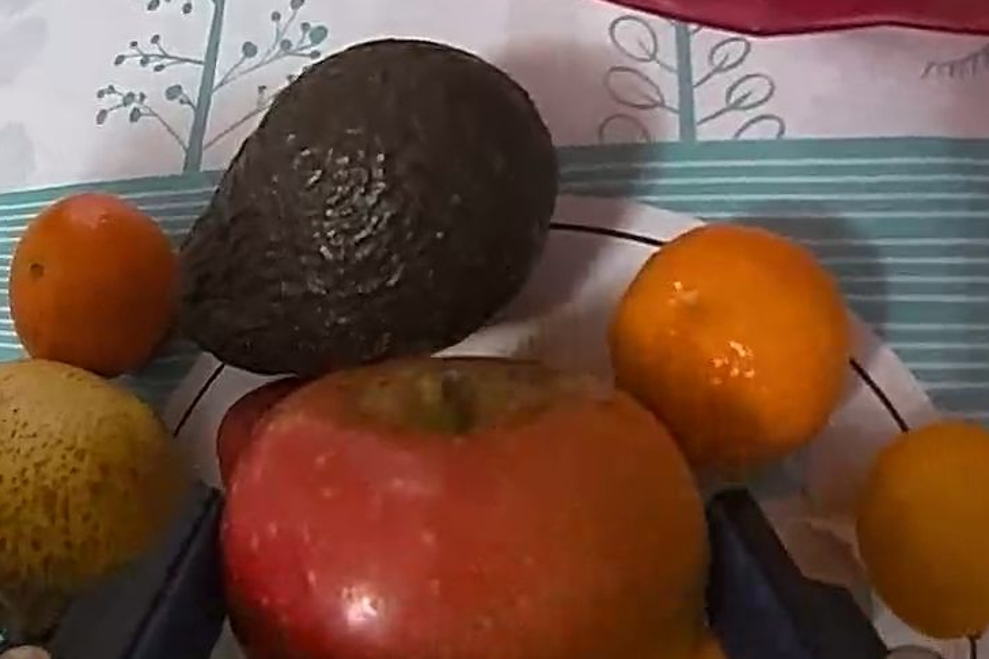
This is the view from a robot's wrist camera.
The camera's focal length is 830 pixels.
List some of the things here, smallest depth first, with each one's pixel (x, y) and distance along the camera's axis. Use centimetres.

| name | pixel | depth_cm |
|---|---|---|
| small orange fruit | [735, 337] | 12.0 |
| black avocado | [391, 200] | 12.9 |
| small orange fruit | [93, 279] | 17.4 |

